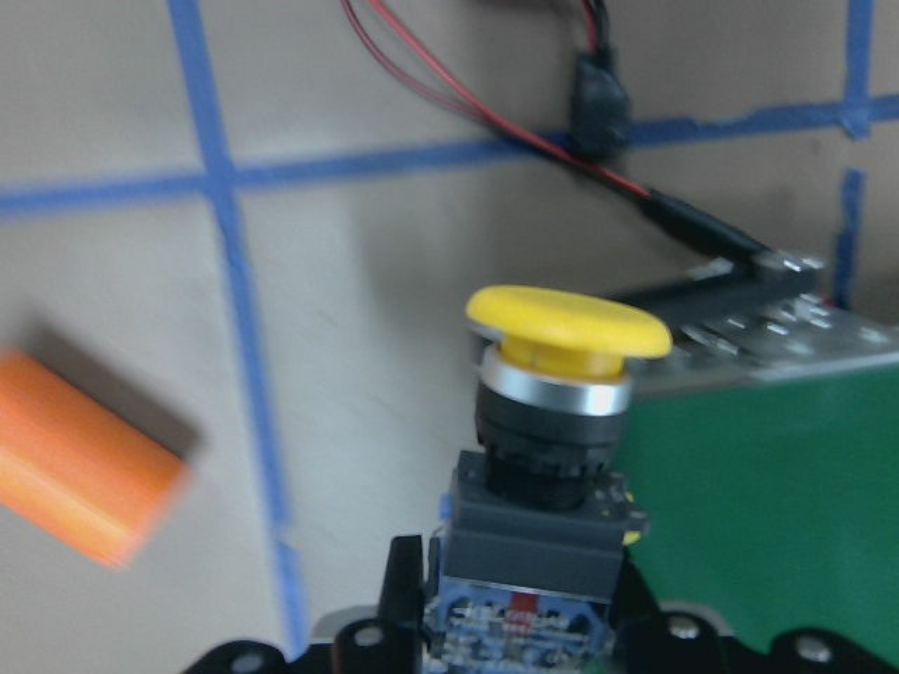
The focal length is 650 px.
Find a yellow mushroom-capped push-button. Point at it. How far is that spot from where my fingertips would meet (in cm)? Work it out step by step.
Where the fingertips would meet: at (503, 573), depth ≈ 16.0 cm
Yellow mushroom-capped push-button: at (566, 336), depth ≈ 12.4 cm
Forward = object depth − fingertip depth = 12.4 − 16.0 = -3.6 cm
Right of the fingertips ≈ 0.9 cm
Down from the fingertips ≈ -5.8 cm
Total distance = √(forward² + right² + down²) = √((-3.6)² + 0.9² + (-5.8)²) = 6.9 cm
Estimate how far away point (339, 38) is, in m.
0.228
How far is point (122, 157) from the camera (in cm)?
23.5
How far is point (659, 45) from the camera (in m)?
0.237
